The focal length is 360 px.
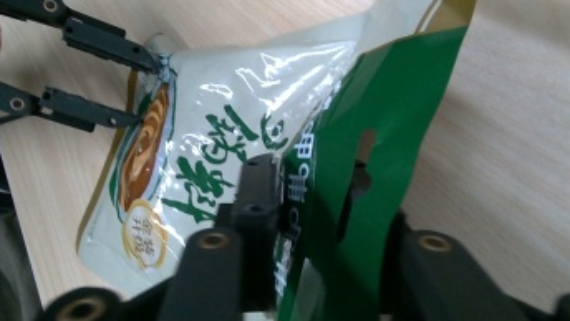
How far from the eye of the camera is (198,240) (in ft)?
0.226

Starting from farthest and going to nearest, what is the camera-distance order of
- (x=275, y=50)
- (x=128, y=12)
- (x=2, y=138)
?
(x=2, y=138) > (x=128, y=12) > (x=275, y=50)

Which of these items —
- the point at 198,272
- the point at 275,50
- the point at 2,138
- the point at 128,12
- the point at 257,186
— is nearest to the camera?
the point at 198,272

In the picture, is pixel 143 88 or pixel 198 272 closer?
pixel 198 272

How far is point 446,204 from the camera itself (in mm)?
112

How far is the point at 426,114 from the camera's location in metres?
0.073

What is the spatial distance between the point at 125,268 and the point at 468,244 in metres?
0.135

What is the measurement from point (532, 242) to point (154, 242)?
130 millimetres

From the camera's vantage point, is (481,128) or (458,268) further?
(481,128)

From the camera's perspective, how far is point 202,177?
0.142 meters

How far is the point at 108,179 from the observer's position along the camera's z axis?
0.169 metres

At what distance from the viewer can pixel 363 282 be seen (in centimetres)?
7.3

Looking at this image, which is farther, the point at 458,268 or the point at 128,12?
the point at 128,12

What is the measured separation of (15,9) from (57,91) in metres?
0.039

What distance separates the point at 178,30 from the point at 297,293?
0.160m

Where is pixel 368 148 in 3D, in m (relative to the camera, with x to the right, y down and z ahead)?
(0.017, -0.003, 0.076)

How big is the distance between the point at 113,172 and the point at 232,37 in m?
0.086

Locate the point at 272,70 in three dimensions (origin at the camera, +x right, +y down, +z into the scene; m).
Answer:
(-0.005, -0.035, 0.141)

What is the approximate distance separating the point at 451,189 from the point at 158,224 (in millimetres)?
110

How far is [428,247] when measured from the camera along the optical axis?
0.069 m

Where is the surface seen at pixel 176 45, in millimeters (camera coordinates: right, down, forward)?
(-57, -61, 185)

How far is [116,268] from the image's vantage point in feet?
0.518

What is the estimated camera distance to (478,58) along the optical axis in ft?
0.386
